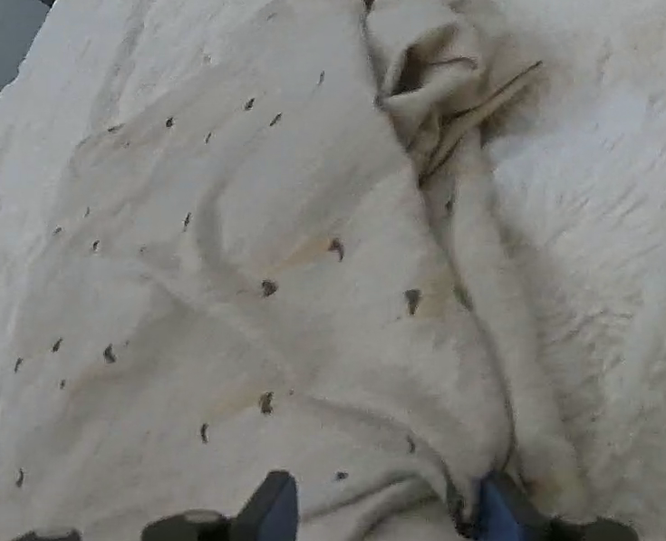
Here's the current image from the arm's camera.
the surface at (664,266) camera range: 16.4 centimeters
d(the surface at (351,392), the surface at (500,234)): 7.2 centimeters
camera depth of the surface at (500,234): 20.4 centimeters
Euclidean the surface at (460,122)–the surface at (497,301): 7.6 centimeters
